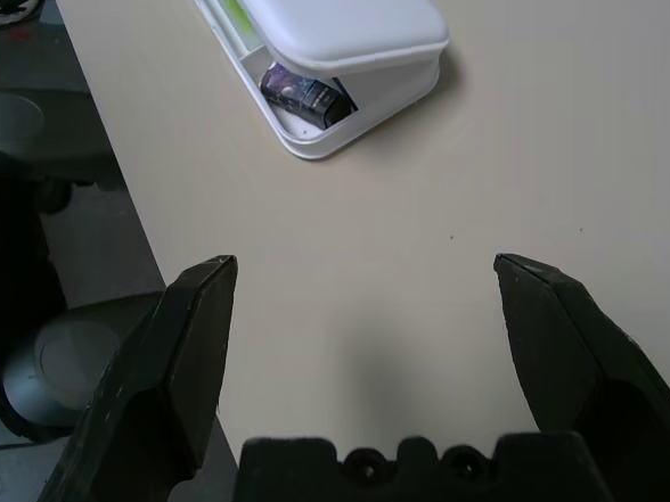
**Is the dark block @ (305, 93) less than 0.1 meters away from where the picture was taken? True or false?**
false

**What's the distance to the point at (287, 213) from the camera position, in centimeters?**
approx. 21 centimeters

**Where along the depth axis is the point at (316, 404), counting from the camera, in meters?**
approx. 0.19 meters

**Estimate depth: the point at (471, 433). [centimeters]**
approx. 18 centimeters

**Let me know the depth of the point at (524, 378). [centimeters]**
approx. 10 centimeters

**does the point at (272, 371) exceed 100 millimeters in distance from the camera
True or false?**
true

